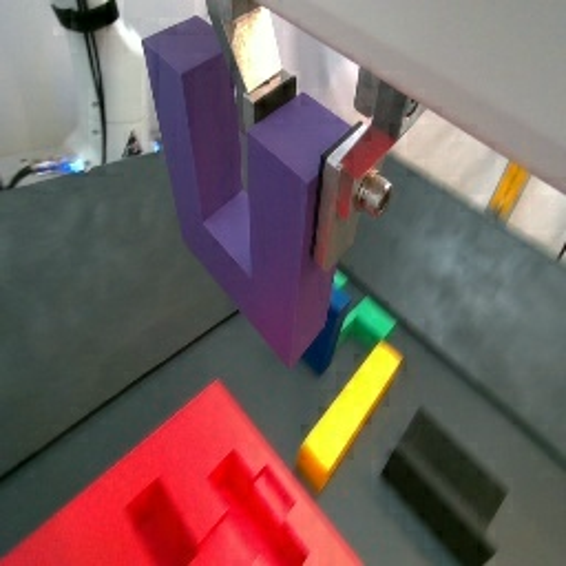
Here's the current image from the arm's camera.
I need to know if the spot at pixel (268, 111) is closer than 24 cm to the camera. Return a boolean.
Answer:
true
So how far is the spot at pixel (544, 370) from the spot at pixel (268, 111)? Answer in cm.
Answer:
Looks like 59 cm.
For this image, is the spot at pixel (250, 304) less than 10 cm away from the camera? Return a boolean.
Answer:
false
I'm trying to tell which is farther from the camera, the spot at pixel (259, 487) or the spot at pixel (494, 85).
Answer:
The spot at pixel (259, 487) is further.
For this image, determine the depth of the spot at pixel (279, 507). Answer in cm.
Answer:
I'd say 34 cm.
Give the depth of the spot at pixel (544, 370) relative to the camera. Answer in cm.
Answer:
Depth: 53 cm.
